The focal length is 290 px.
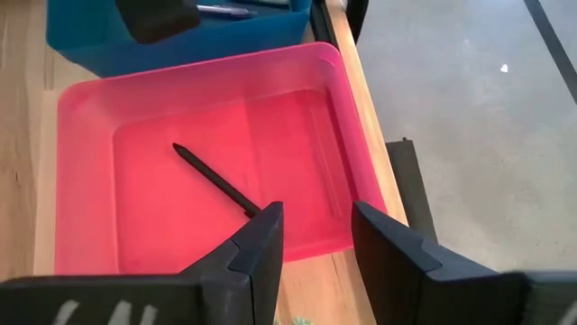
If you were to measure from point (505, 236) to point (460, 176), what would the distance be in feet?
0.917

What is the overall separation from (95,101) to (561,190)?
159.3 centimetres

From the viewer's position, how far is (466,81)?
1.344m

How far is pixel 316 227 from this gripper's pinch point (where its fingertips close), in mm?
189

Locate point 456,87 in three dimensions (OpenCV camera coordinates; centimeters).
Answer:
(74.9, -34.8, 133.7)

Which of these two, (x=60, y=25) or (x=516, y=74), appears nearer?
(x=60, y=25)

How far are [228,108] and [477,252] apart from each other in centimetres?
119.0

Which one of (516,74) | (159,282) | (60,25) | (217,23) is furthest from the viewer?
(516,74)

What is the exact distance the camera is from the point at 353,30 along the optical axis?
1.256 ft

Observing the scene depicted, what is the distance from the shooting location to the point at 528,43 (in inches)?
55.24

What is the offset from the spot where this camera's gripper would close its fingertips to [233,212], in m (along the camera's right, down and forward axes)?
(-0.073, 0.032, 0.188)

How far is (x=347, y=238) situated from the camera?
287 millimetres

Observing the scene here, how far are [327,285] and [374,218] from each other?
0.216 meters

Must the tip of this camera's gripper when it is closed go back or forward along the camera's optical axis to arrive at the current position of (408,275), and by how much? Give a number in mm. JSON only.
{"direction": "back", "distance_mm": 45}

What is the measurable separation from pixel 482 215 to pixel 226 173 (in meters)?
1.210

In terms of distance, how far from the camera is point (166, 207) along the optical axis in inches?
11.70

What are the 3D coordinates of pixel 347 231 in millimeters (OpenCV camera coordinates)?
(53, 68, 290)

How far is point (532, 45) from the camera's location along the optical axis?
1400 mm

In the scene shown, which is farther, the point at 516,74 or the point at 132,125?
the point at 516,74

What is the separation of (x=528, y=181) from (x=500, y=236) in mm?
276

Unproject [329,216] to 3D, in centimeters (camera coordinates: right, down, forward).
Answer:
(3.6, 5.4, 29.6)

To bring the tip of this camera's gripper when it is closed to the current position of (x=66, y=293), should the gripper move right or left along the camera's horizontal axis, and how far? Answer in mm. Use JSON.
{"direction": "left", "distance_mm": 38}

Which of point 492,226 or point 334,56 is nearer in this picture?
point 334,56

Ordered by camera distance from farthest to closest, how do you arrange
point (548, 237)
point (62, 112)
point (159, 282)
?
1. point (548, 237)
2. point (62, 112)
3. point (159, 282)

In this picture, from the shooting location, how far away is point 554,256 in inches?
43.84

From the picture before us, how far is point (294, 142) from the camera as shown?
12.58 inches

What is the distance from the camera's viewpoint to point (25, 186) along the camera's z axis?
0.299 m
